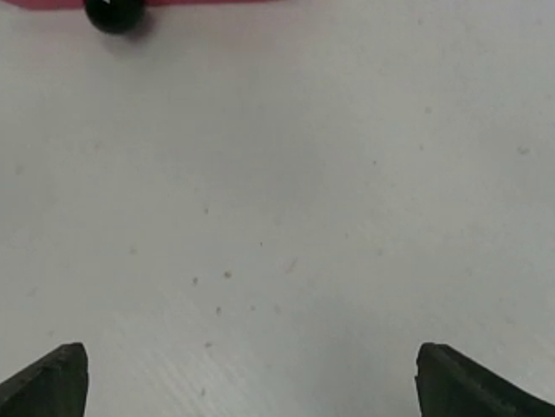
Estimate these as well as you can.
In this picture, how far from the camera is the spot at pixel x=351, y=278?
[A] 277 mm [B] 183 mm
[A]
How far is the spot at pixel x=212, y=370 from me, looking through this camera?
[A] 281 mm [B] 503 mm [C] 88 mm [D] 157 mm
[A]
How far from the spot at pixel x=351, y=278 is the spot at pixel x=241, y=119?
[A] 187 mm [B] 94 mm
[B]
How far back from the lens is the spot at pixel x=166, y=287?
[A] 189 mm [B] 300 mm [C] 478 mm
[B]
